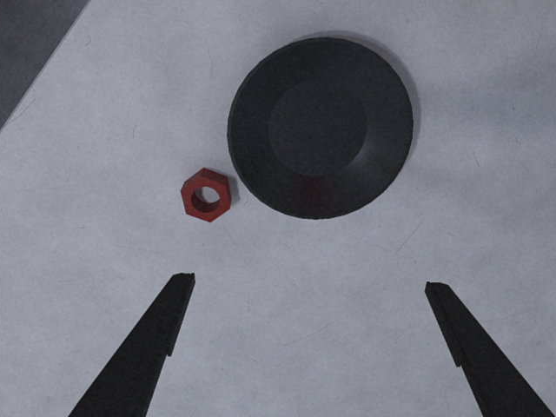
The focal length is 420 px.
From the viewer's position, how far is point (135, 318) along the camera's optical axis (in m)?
0.443

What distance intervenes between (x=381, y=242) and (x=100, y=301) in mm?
288

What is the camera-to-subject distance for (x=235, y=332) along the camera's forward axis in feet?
1.493

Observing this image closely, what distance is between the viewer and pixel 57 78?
0.336 m

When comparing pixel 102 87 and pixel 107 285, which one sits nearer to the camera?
pixel 102 87

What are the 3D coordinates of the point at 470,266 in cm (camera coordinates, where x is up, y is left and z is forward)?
(-5.8, -19.4, 42.4)

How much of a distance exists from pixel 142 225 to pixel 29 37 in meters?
0.757

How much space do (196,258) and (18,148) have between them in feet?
0.584

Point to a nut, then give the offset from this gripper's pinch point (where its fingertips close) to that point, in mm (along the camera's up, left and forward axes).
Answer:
[201,206], offset (29, 80, 220)

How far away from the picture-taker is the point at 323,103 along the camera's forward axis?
345 millimetres

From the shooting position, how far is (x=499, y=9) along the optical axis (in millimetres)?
320

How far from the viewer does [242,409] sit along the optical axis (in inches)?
20.02

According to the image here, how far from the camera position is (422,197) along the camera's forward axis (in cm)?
38.9

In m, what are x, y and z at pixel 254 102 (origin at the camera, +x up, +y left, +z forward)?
(0.083, 0.018, 0.334)

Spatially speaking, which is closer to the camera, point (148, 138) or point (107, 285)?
point (148, 138)

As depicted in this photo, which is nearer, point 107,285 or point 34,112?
point 34,112

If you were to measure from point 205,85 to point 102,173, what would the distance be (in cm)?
12.0

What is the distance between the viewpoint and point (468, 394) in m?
0.508

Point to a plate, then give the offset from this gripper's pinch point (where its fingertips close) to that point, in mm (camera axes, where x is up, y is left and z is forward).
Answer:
(320, 128), offset (94, -23, 197)
